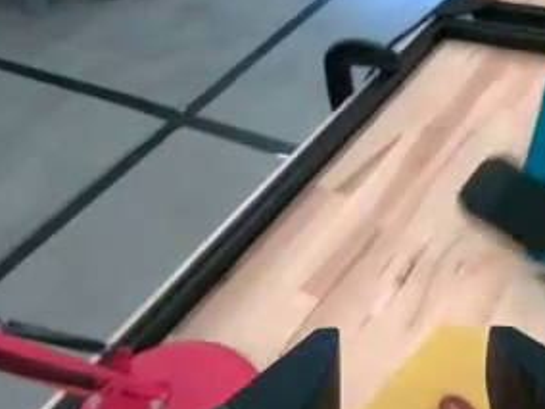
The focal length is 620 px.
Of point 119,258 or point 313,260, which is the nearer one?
point 313,260

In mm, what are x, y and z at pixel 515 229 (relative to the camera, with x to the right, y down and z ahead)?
(92, 9, 226)

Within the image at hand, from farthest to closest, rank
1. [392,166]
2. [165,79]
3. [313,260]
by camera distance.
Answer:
[165,79], [392,166], [313,260]

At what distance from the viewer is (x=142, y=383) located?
39.9cm

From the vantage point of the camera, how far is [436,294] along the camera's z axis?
0.484 m

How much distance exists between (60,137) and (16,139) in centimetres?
18.0

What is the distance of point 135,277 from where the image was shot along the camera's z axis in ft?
5.730

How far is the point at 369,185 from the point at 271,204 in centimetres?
9.6

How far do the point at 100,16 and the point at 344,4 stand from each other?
3.906 ft

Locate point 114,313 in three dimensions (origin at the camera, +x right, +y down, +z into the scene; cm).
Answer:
(-40.2, 28.6, 166.3)

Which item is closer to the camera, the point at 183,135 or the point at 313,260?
the point at 313,260

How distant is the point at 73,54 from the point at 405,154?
2516 mm

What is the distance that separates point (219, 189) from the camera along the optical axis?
1937mm

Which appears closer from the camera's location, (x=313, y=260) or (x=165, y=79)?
(x=313, y=260)

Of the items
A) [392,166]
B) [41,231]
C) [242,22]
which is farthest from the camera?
[242,22]

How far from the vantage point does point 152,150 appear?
2.184m

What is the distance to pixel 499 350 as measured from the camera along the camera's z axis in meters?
0.091

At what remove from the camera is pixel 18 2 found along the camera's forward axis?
344.8 centimetres

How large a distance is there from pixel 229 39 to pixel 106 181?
35.51 inches

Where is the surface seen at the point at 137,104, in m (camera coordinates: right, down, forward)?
(-0.491, -0.367, 2.446)

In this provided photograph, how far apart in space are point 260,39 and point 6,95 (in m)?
1.046

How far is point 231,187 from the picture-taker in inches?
76.06

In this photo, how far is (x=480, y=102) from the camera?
25.82 inches
